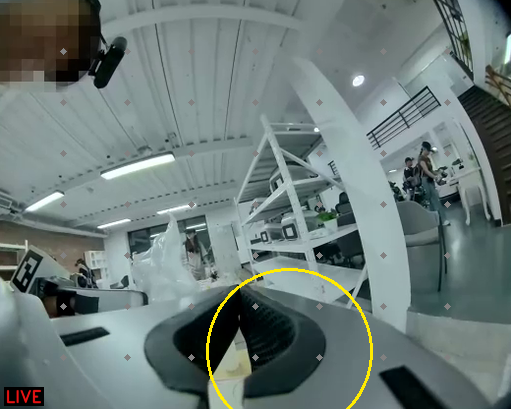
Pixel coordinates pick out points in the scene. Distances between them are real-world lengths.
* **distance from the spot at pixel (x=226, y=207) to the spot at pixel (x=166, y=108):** 12.6 ft
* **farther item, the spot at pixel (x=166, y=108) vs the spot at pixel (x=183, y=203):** the spot at pixel (x=183, y=203)
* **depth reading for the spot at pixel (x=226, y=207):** 16.8 ft
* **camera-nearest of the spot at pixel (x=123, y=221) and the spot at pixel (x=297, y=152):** the spot at pixel (x=297, y=152)
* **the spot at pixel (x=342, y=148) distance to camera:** 3.3 ft
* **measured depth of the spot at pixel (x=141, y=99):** 4.1 ft
